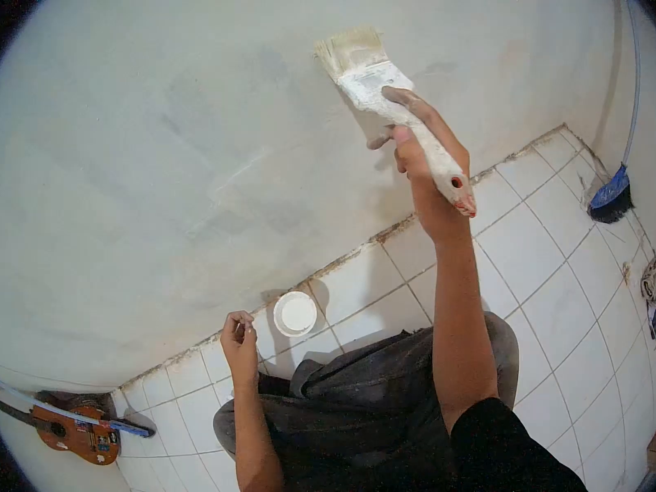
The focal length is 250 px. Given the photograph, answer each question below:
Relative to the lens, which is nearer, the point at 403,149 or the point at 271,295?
the point at 403,149

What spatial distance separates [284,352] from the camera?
22.62 inches

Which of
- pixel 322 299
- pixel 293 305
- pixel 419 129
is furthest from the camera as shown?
pixel 322 299

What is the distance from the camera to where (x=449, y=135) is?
184 mm

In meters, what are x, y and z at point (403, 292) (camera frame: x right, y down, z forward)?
(0.169, 0.105, 0.543)

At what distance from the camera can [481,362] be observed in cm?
23.9

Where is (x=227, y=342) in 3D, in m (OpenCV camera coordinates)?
(-0.175, 0.166, 0.390)

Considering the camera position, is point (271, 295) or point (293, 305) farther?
point (271, 295)

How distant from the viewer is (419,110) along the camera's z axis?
0.586 ft

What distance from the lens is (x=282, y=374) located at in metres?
0.55

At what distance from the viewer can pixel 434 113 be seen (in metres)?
0.18

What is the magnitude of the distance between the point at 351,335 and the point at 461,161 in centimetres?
45.2

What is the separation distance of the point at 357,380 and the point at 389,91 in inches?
17.19

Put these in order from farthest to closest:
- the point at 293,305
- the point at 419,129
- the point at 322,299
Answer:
the point at 322,299, the point at 293,305, the point at 419,129

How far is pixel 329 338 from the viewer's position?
558 mm

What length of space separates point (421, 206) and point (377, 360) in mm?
322

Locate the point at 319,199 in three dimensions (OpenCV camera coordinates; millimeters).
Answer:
(-14, -77, 409)

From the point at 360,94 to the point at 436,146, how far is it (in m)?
0.08

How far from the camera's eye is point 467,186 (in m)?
0.18

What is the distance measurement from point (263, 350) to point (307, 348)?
0.410 feet

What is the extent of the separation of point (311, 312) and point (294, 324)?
48mm

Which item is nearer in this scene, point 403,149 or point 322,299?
point 403,149

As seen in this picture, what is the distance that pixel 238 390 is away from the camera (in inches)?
14.40
